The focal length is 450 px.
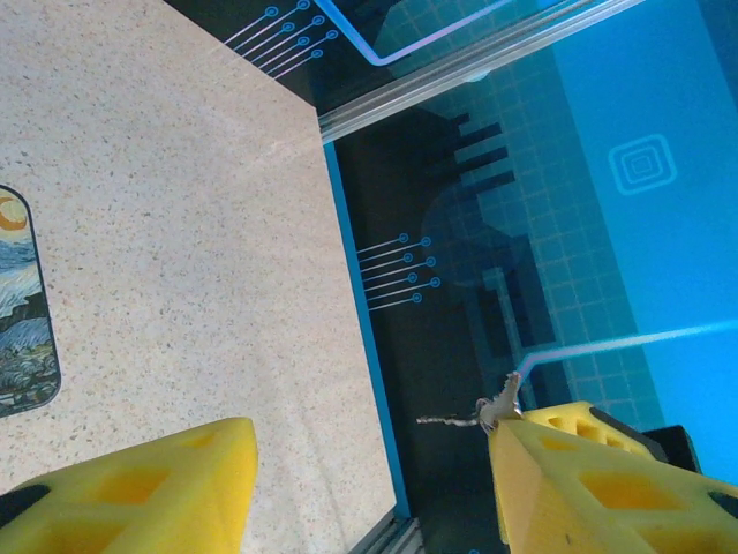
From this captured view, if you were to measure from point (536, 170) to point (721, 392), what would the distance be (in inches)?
15.79

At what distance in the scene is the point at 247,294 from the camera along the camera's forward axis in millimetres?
533

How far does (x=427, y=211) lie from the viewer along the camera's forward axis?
0.80 m

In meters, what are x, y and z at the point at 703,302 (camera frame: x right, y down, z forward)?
(0.456, 0.036, 0.605)

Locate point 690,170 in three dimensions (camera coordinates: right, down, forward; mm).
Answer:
(449, -148, 621)

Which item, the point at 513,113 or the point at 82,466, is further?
the point at 513,113

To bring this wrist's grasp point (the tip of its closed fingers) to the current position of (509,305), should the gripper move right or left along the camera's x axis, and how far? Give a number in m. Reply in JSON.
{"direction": "right", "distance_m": 0.224}

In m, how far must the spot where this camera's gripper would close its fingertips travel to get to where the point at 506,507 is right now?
0.03

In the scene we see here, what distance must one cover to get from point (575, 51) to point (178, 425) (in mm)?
756

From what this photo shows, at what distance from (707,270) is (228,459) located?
71.8 cm

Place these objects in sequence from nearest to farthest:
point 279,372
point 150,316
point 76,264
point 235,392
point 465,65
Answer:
point 76,264 < point 150,316 < point 235,392 < point 279,372 < point 465,65

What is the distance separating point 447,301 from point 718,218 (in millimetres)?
397

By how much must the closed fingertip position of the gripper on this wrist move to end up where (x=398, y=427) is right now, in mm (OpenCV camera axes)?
(51, 232, 697)

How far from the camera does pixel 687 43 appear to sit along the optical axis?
2.065 feet

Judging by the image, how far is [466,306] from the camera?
75.2 centimetres

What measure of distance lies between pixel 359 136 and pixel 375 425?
1.740ft

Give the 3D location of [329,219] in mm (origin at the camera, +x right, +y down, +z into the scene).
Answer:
(-68, -96, 768)

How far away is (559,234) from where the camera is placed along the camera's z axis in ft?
2.28

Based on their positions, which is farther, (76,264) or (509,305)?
(509,305)

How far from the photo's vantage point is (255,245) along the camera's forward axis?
570 mm

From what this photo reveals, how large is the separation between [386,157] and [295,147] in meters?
0.19

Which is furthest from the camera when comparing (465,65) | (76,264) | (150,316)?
(465,65)

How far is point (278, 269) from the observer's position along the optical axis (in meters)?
0.60

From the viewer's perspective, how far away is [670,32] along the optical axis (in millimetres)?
641

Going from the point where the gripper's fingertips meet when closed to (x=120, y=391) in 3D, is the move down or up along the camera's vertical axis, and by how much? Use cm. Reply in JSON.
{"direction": "down", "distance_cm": 6.0}

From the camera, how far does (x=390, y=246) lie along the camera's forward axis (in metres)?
0.82
